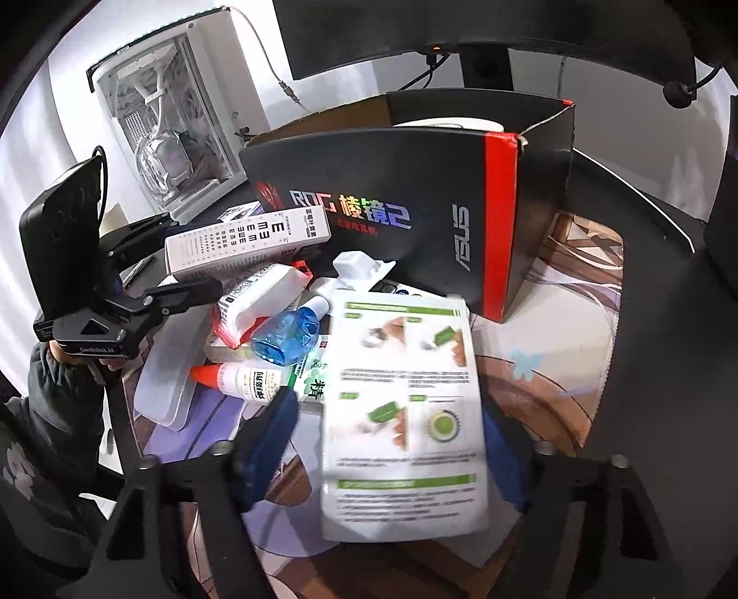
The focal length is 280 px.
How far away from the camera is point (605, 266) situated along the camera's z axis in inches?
6.58

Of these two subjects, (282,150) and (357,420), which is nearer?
(357,420)

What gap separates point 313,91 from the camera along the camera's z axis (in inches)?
24.87

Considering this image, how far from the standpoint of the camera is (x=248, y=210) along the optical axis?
0.942 ft

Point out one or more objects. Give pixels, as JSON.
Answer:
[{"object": "green-printed white leaflet", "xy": [405, 414]}]

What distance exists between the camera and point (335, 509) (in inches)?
3.11

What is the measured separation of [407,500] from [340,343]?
64mm

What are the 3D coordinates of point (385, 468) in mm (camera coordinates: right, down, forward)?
(1, 50, 85)

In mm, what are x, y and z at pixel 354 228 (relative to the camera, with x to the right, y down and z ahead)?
(-18, -59, 177)

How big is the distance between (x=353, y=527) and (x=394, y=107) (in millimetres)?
418

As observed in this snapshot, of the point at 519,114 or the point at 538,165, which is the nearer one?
the point at 538,165

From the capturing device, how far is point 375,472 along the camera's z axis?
3.32 inches

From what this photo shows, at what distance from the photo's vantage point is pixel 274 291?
152 millimetres

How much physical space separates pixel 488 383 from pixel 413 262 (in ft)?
0.27

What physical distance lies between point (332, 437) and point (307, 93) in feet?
3.10

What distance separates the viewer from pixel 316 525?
106 mm

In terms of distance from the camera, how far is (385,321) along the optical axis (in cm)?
11.7

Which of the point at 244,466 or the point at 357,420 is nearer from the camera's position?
the point at 244,466
